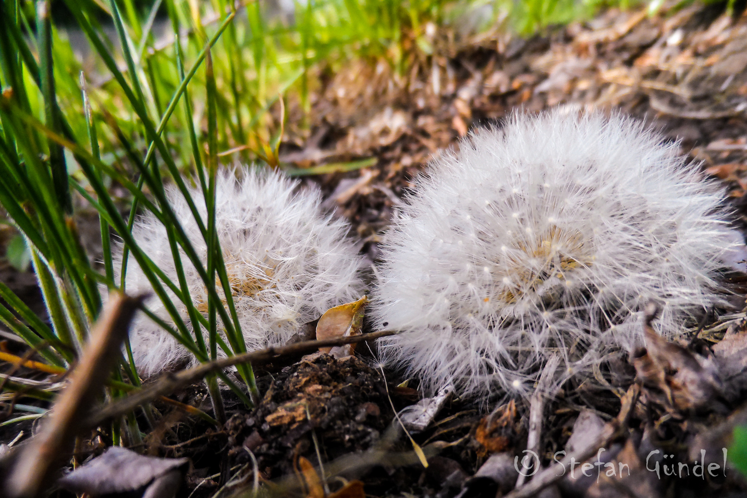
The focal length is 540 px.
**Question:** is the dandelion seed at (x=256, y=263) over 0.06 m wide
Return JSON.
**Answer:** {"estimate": false}

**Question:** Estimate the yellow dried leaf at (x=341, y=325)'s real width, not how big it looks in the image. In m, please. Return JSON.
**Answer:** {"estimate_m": 0.006}

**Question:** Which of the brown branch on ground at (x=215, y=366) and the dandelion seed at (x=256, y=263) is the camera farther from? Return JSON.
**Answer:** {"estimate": "dandelion seed"}

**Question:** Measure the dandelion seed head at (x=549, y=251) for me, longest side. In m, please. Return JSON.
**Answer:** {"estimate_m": 0.051}

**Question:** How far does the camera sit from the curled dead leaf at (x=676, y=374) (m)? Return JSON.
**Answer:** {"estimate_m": 0.061}

